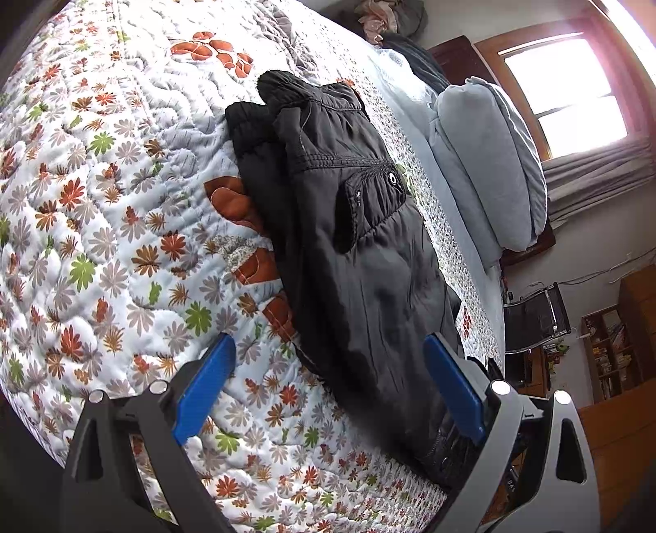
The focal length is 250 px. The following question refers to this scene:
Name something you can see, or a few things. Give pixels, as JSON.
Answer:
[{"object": "pants", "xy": [361, 245]}]

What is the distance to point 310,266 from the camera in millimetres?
132

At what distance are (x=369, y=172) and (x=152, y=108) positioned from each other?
0.15m

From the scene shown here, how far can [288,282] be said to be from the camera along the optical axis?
14.5 cm

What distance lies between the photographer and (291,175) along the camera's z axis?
118mm

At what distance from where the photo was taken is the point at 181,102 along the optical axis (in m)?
0.11

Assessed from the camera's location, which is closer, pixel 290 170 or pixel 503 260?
pixel 290 170

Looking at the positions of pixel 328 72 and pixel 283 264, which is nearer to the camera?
pixel 283 264

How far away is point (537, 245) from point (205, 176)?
90.53 inches

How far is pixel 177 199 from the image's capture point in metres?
0.11

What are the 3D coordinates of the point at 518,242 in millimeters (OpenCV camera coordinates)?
(774, -110, 825)

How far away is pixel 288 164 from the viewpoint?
116 millimetres

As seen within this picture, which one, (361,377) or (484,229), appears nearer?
(361,377)

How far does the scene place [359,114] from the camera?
0.635 ft

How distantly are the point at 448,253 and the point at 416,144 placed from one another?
0.35 meters

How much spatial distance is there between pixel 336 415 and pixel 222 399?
89 mm

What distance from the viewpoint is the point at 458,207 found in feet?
2.86

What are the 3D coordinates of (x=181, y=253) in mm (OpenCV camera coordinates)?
(-69, -8, 103)
